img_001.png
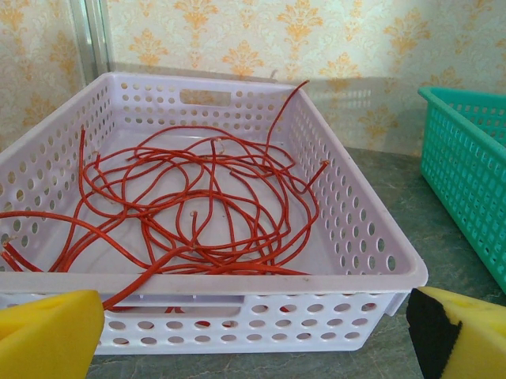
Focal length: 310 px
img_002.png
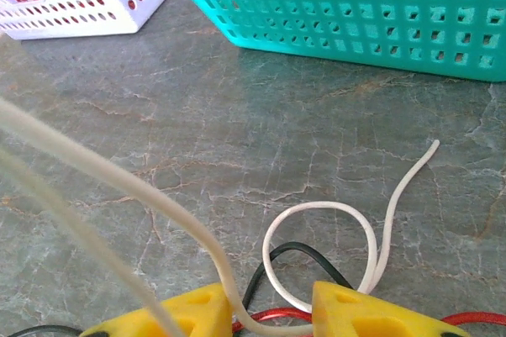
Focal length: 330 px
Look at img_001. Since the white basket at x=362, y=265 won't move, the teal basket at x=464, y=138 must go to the left in the image to meet it.
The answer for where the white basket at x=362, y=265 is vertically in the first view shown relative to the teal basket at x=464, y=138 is down.
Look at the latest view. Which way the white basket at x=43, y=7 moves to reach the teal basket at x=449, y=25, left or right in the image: right.
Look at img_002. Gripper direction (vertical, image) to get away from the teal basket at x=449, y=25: down.
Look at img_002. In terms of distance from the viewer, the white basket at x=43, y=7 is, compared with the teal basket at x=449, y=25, farther.
